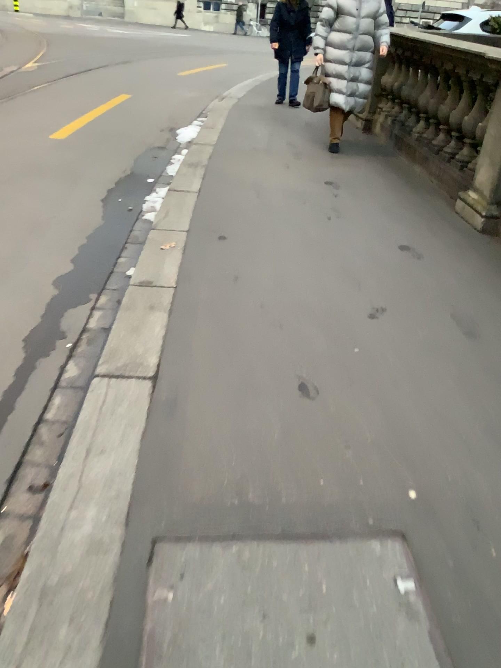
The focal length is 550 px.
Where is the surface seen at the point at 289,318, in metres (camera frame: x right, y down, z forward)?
(0.19, -0.04, 2.63)

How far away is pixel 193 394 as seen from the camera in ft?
6.91

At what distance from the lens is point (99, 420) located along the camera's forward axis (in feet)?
6.46

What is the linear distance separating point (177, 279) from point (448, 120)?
115 inches

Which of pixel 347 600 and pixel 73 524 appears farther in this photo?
pixel 73 524

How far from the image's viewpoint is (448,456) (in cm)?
189

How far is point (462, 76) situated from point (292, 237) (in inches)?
81.2

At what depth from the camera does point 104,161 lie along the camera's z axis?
16.3ft

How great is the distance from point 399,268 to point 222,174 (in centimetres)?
203

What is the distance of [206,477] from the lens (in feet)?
5.73

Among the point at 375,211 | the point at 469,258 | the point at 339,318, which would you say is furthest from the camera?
the point at 375,211

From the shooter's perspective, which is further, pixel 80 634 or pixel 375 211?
pixel 375 211

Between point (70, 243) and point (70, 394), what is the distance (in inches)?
61.3

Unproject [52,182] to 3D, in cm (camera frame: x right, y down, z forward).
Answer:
(-157, -115, 439)

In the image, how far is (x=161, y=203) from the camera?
403 centimetres

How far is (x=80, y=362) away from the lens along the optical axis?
239cm

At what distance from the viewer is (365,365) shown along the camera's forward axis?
2.34 meters

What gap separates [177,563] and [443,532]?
78 centimetres

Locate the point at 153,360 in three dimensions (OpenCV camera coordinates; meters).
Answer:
(-0.40, 0.14, 2.29)

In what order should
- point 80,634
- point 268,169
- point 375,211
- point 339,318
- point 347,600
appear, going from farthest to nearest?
point 268,169, point 375,211, point 339,318, point 347,600, point 80,634

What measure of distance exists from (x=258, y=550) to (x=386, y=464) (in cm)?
55

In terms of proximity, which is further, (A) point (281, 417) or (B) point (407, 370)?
(B) point (407, 370)

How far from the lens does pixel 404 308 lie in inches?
111
